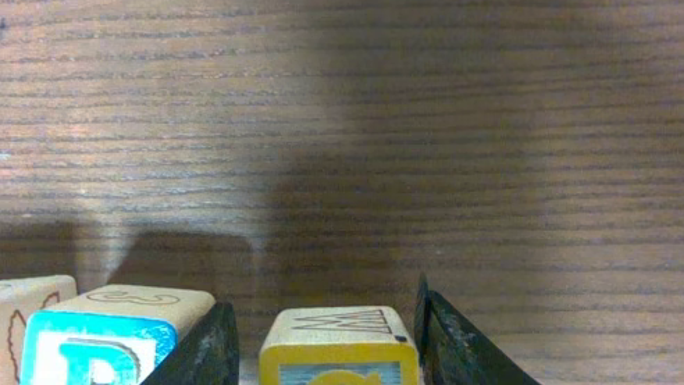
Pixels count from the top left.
Prompt: Could you estimate how far point column 395, row 50 is from the camera? Reply in plain English.
Response: Around 117mm.

Prompt: Pick the farther one: point column 592, row 52 or point column 331, row 353. Reply in plain English.
Response: Point column 592, row 52 is deeper.

Prompt: how much further back is point column 570, row 284 compared to point column 355, row 348
Reply in plain English.
Response: 35mm behind.

